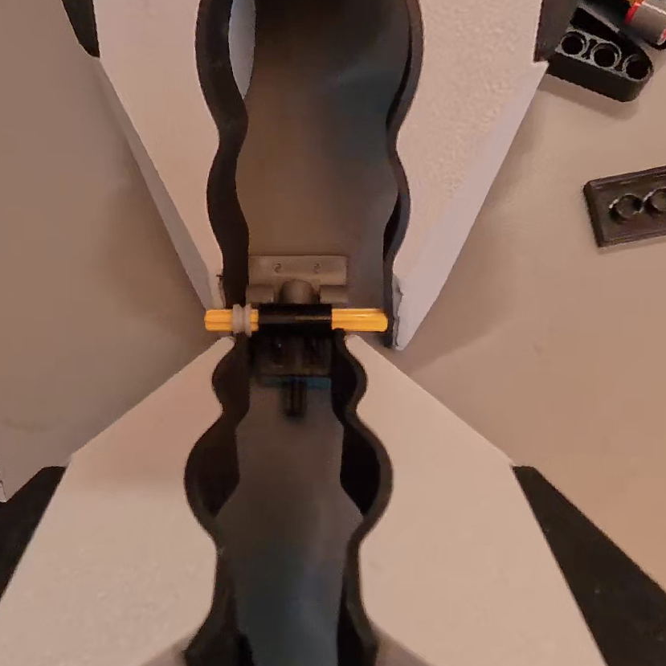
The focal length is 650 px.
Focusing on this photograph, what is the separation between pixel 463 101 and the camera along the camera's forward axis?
4.59 inches

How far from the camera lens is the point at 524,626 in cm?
7.0

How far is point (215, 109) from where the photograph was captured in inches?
4.76

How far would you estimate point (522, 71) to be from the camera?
0.113m

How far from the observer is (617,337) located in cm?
15.6

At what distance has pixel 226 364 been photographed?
0.118 meters
